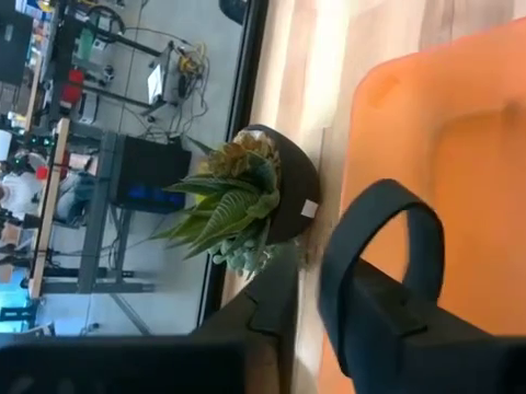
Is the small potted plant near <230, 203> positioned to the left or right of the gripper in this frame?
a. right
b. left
b
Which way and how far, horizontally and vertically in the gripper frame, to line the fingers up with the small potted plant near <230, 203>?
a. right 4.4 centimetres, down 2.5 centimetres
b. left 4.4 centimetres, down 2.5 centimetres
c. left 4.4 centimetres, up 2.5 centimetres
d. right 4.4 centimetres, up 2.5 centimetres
b
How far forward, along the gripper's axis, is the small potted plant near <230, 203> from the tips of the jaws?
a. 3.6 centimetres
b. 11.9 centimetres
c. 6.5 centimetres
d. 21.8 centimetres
b
